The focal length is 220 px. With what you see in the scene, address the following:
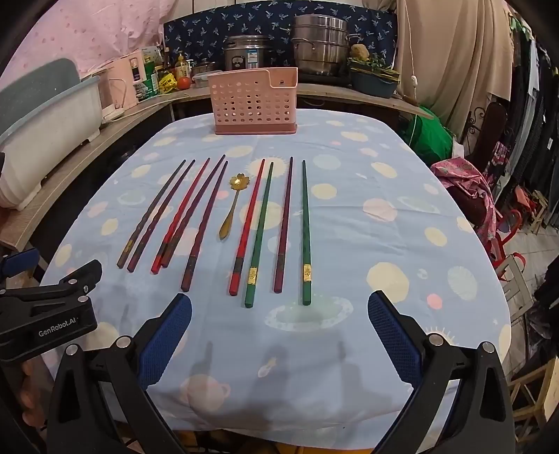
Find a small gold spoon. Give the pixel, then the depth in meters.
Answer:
(232, 206), 0.274 meters

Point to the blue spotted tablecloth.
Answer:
(367,245)

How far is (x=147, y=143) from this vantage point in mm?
471

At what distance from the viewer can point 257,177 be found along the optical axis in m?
0.32

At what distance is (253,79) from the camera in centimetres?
35.6

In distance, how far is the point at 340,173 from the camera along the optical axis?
0.32 m

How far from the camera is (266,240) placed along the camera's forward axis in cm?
23.4

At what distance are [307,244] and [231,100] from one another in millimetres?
357

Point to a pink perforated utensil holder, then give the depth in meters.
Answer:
(253,101), 0.392 meters

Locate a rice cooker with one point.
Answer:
(246, 52)

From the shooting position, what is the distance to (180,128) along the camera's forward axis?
20.72 inches

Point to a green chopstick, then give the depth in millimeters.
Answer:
(306, 231), 241 millimeters

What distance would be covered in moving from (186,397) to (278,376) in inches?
3.06

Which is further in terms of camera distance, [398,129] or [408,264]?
[398,129]

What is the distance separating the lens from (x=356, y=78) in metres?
0.75

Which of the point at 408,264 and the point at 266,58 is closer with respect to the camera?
the point at 408,264

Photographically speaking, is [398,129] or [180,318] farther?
[398,129]

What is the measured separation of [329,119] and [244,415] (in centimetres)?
60.7

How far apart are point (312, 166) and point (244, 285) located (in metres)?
0.22

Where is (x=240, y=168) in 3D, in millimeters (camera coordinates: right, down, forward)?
(-64, -95, 340)

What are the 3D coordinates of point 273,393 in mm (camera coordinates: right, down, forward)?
(-5, 124, 127)

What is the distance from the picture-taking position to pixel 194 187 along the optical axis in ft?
1.00
